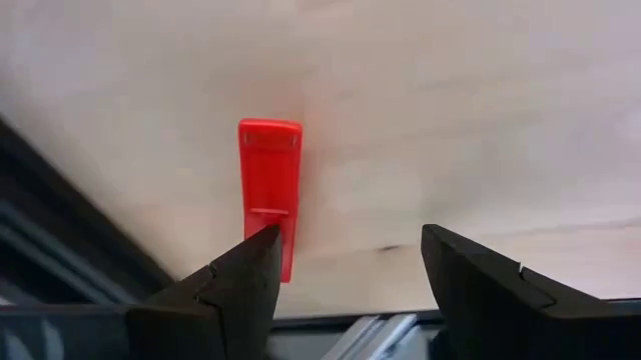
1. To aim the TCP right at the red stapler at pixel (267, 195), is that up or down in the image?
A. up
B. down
A
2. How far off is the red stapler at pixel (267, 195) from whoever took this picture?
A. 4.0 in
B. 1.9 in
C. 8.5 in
A
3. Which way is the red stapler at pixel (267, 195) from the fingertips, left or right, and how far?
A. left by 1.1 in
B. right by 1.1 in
A
